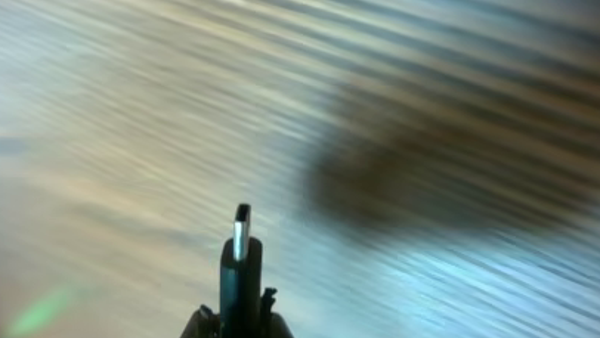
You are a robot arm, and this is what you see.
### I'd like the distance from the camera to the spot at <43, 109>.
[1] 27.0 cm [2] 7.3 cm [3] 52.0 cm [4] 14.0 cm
4

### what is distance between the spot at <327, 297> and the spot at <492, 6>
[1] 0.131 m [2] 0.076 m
2

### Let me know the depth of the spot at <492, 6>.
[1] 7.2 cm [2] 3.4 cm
1

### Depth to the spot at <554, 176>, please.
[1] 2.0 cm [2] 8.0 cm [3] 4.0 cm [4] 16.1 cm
2

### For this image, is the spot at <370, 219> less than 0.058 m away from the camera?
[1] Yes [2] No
2

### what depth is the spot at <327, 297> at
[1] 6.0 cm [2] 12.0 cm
2

